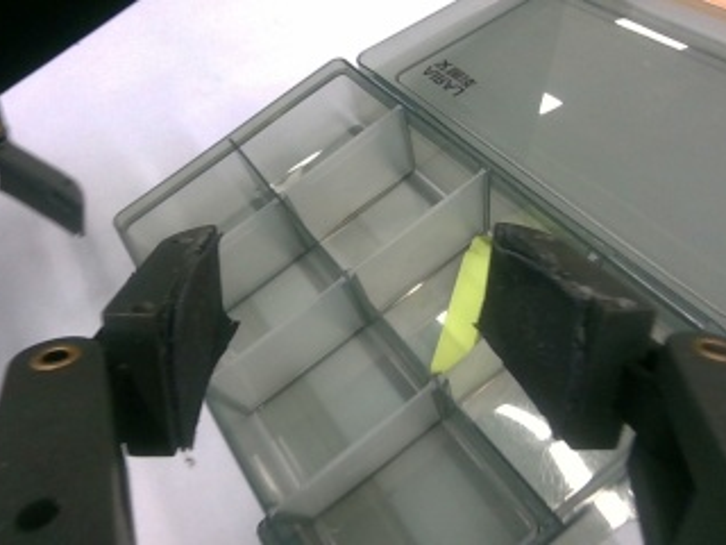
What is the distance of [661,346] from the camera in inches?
3.00

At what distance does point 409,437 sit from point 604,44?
213mm

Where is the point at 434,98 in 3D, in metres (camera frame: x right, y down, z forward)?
(0.037, -0.091, 0.262)

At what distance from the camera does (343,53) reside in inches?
11.70

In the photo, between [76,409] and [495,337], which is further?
[495,337]

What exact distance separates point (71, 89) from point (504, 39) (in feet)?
1.009

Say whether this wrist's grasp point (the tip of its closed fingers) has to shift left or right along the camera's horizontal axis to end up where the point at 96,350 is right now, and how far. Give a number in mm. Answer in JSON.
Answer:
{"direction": "left", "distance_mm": 38}

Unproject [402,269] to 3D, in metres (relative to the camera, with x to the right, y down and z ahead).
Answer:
(0.015, -0.001, 0.193)

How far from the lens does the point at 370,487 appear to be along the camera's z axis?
0.581 ft

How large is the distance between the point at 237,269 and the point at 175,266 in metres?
0.125

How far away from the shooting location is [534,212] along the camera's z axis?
180 mm

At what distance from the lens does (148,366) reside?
0.071 meters

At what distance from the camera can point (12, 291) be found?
0.868 feet

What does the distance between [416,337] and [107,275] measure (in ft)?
0.554

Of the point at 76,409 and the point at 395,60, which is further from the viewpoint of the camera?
the point at 395,60

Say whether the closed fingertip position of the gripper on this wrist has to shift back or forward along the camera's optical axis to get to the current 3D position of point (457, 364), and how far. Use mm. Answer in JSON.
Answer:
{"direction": "forward", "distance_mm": 72}

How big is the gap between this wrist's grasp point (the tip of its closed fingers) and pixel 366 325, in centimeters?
9.3

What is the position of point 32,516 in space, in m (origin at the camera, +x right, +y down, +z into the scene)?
(-0.033, 0.024, 0.046)

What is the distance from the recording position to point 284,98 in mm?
228

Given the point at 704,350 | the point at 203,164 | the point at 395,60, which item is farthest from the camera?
the point at 395,60

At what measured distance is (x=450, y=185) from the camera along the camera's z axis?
8.83 inches

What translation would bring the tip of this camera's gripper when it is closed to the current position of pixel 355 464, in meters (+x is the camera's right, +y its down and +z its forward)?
(-0.001, 0.053, 0.044)

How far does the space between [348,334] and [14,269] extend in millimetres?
214

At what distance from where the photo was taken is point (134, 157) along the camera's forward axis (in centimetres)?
29.5

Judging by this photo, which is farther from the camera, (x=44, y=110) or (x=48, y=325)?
(x=44, y=110)

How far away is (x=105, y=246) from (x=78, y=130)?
0.116 m

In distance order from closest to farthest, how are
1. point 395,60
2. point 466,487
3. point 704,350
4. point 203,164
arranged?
point 704,350, point 466,487, point 203,164, point 395,60
